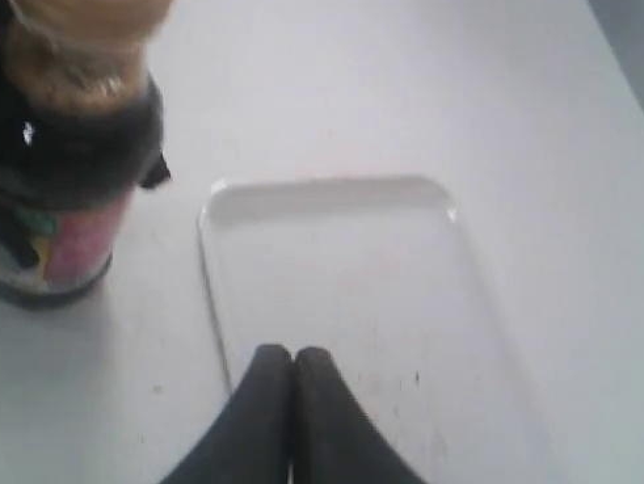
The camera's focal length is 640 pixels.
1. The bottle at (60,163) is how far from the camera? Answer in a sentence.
The bottle at (60,163) lies at roughly 20.4 centimeters from the camera.
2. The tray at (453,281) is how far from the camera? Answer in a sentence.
The tray at (453,281) lies at roughly 44.2 centimeters from the camera.
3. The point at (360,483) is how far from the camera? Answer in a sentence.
The point at (360,483) lies at roughly 7.6 centimeters from the camera.
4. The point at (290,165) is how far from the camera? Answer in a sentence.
The point at (290,165) lies at roughly 43.2 centimeters from the camera.
